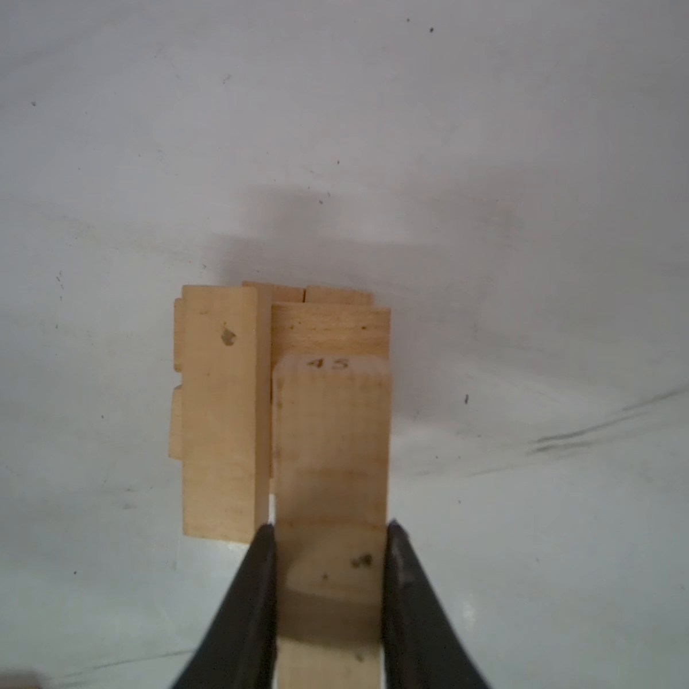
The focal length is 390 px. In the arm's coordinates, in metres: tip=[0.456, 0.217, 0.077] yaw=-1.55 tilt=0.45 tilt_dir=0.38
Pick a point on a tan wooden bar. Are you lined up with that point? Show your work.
Tan wooden bar: pixel (332, 454)
Spot straight below the gripper: (322, 546)
Gap right in the image ≈ 0.005 m
Gap up in the image ≈ 0.026 m
Image right, in the arm's axes = (cos(yaw), sin(yaw)) = (cos(-1.55), sin(-1.55)) = (0.021, -1.000)
Image up, in the arm's axes = (-sin(yaw), cos(yaw)) = (1.000, 0.021)
Move = gap right × image right + gap up × image up = 0.005 × (0.021, -1.000) + 0.026 × (1.000, 0.021) = (0.026, -0.004) m
Target = tip + move = (0.456, 0.217) + (0.026, -0.004) = (0.482, 0.213) m
Length of the move = √(0.026² + (-0.004)²) = 0.026 m
Lined up (within 0.02 m)? 0.026 ≥ 0.02, so no
